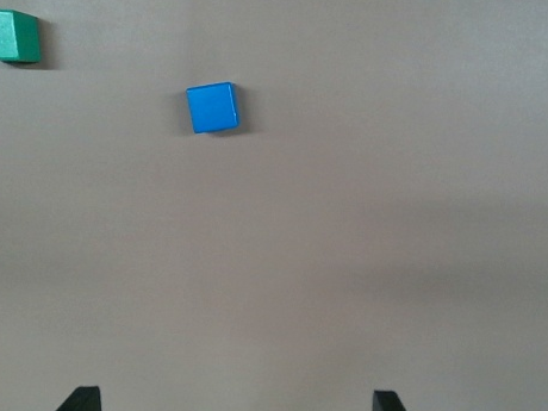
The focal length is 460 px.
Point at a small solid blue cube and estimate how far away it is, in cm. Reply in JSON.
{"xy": [212, 103], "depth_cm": 50.8}
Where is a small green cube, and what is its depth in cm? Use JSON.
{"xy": [2, 33], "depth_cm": 48.1}
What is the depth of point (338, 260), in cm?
61.5
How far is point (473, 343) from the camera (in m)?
0.654
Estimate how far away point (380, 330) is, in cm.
64.6
